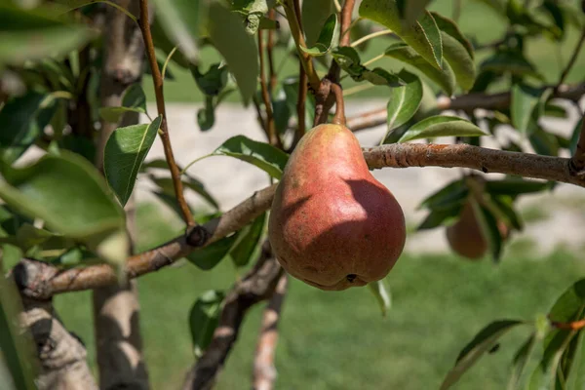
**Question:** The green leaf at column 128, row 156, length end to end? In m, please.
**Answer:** ~0.048 meters

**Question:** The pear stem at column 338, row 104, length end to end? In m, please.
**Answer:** ~0.023 meters

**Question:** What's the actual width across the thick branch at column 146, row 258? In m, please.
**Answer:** ~0.012 meters

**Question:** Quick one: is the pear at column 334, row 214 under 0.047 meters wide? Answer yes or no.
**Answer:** no

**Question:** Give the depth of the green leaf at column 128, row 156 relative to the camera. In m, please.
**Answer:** ~0.624 meters

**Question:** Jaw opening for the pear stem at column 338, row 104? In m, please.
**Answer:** ~0.005 meters

